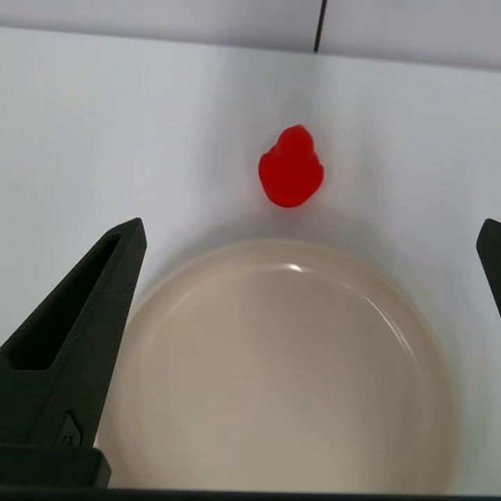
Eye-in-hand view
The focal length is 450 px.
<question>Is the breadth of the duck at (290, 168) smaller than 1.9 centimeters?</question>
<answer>no</answer>
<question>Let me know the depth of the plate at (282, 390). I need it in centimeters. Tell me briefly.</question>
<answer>The camera is separated from the plate at (282, 390) by 29.4 centimeters.</answer>
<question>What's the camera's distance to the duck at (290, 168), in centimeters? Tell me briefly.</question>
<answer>The camera sees the duck at (290, 168) at a depth of 31.1 centimeters.</answer>
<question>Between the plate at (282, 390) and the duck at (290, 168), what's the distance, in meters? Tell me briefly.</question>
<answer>Taking depth into account, the plate at (282, 390) and the duck at (290, 168) are 0.150 meters apart.</answer>
